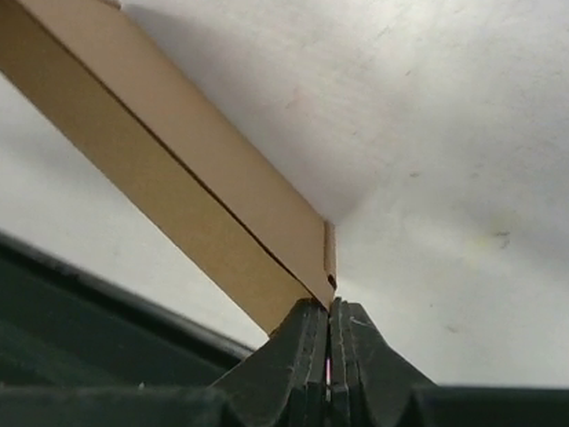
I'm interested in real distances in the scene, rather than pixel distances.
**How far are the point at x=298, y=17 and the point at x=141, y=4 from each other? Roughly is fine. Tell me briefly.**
About 7 cm, straight-line.

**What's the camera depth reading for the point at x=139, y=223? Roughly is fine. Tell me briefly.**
I'd estimate 27 cm.

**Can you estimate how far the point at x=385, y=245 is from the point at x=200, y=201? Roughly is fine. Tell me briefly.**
roughly 11 cm

